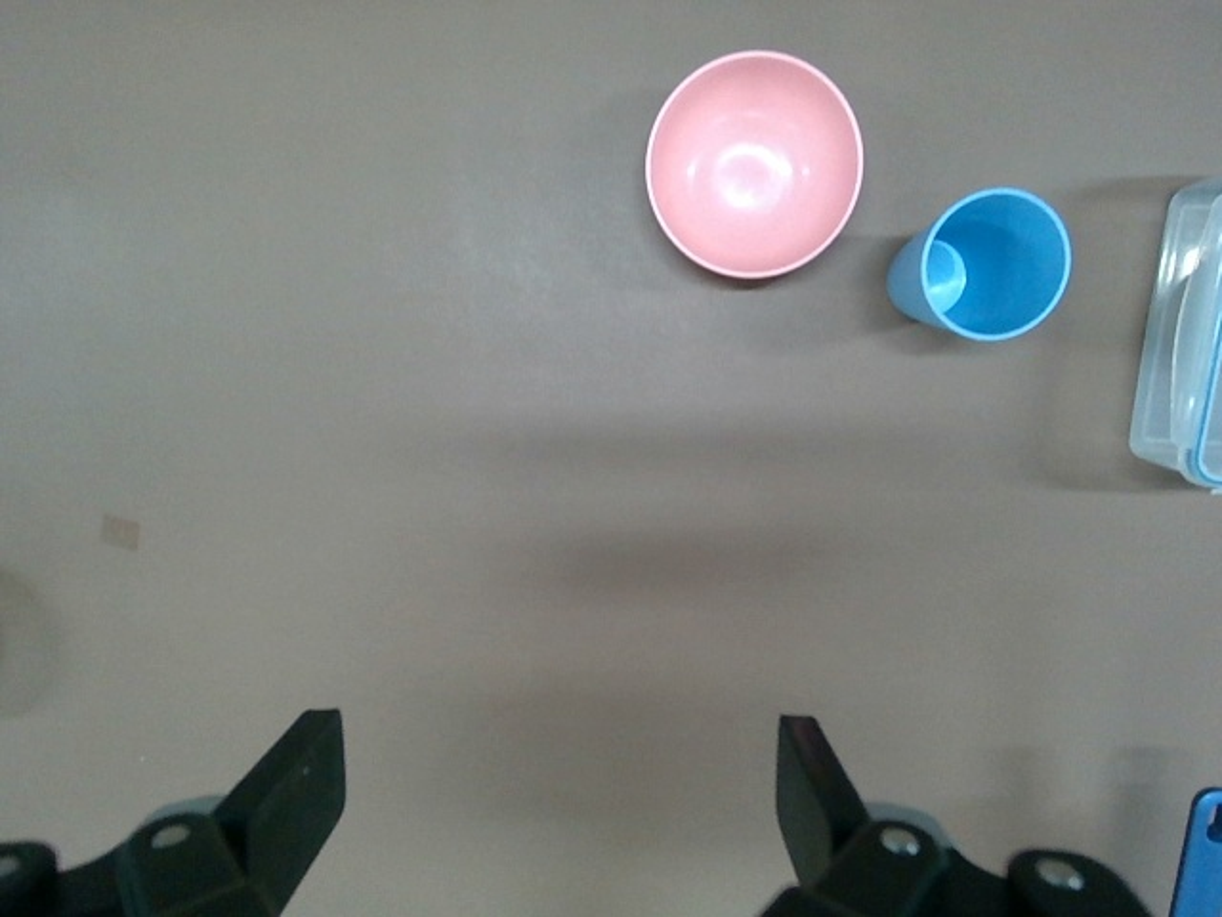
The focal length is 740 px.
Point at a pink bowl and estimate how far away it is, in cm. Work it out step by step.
Position in the image: (753, 161)
Edge pixels: (754, 52), (754, 277)
Apparent size = 277 − 52 = 225 px
True size ≈ 13.6 cm
Distance = focal length × true size / apparent size = 740 × 13.6 / 225 = 44.7 cm
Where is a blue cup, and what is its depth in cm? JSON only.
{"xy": [982, 276], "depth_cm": 49.0}
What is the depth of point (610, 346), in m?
0.534
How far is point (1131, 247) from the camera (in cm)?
50.9
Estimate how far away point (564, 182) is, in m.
0.516
